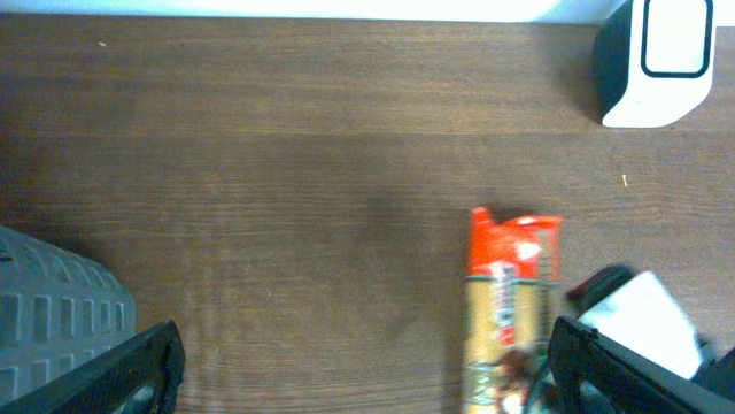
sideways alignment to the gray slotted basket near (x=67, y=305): 7.4 in left
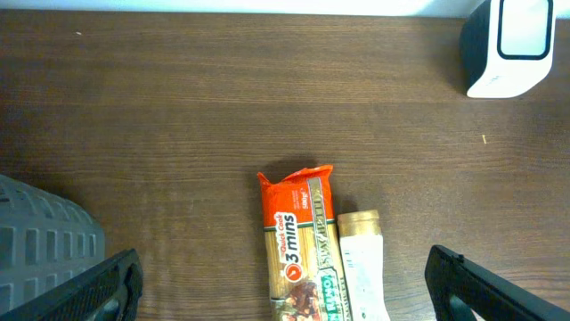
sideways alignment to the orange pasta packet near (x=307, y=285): 0.9 in right
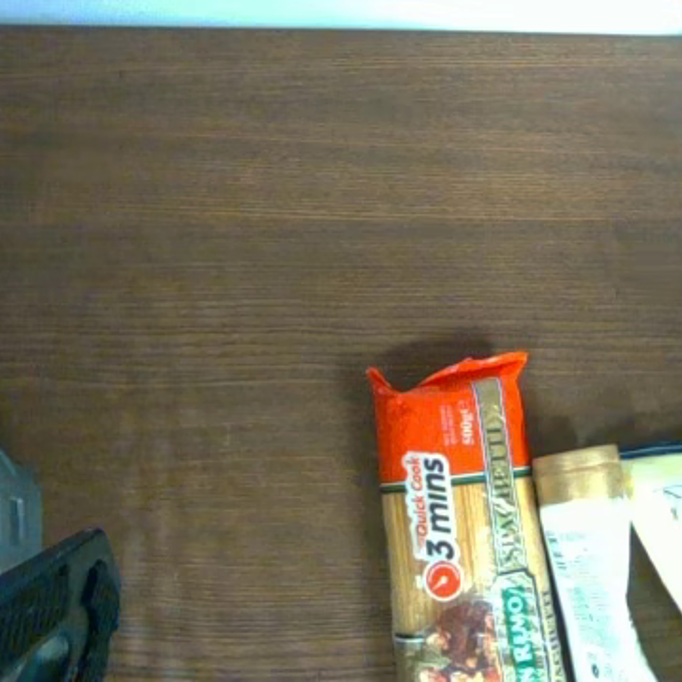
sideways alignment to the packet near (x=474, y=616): 1.0 in right
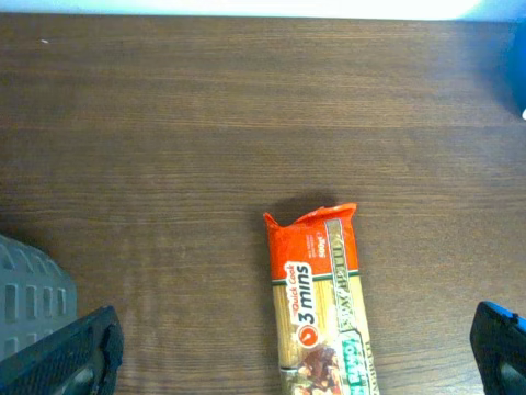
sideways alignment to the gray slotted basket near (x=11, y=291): 7.4 in left
